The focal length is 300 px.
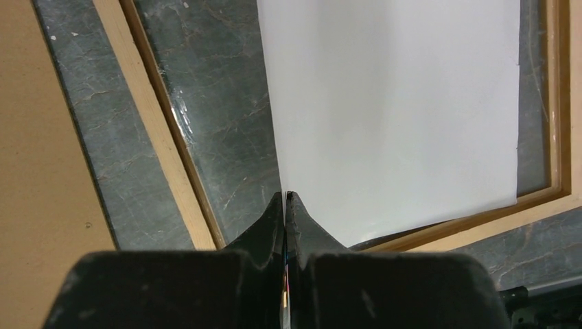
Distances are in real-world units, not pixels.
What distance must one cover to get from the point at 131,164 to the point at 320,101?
0.149 metres

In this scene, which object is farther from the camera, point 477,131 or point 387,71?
point 477,131

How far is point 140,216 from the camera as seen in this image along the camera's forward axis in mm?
233

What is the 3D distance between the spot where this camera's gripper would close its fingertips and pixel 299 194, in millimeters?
84

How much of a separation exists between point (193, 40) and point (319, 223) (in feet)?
0.548

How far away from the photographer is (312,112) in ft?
0.724

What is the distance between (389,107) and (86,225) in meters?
0.253

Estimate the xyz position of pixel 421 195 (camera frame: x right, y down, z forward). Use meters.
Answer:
(0.113, 0.026, 0.254)

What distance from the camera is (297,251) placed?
0.252ft

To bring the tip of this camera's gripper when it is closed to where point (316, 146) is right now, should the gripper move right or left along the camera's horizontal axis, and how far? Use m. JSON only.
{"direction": "right", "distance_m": 0.022}

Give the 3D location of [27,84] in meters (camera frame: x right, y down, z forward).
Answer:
(-0.178, -0.055, 0.200)

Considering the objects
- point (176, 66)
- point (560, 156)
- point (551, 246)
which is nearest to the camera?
point (176, 66)

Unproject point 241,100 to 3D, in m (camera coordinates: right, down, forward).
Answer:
(-0.036, -0.049, 0.222)

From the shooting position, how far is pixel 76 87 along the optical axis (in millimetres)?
205

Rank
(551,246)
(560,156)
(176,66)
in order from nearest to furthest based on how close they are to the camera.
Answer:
(176,66) < (560,156) < (551,246)

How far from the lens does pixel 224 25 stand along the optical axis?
0.208 m

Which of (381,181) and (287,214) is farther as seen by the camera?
(381,181)

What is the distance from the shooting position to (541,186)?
272mm

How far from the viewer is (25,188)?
21.6 centimetres

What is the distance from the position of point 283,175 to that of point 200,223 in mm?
73

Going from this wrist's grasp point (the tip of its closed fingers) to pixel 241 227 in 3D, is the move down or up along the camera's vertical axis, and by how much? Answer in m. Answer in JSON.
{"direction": "down", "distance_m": 0.035}

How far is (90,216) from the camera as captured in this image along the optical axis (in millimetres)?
227

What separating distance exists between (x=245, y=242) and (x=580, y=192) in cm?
32.9

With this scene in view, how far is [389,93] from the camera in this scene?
227 millimetres

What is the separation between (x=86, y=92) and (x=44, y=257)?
13.5 cm

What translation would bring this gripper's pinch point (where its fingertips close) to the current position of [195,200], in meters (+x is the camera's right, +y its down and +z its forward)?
(-0.067, 0.009, 0.068)

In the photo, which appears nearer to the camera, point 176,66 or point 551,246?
point 176,66
